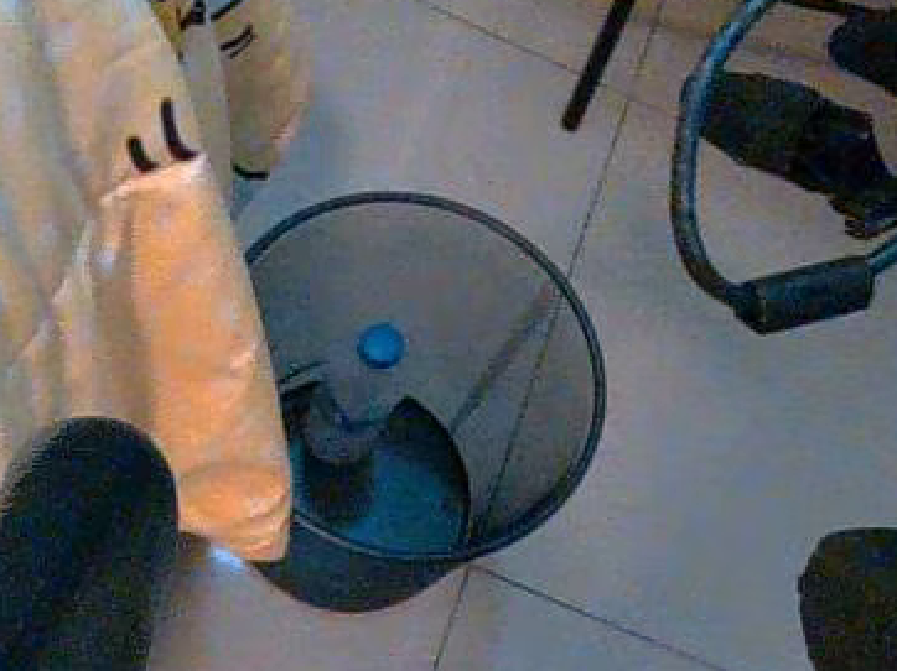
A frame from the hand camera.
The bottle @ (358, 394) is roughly 54 mm across.
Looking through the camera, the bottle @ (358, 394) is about 688 mm away.
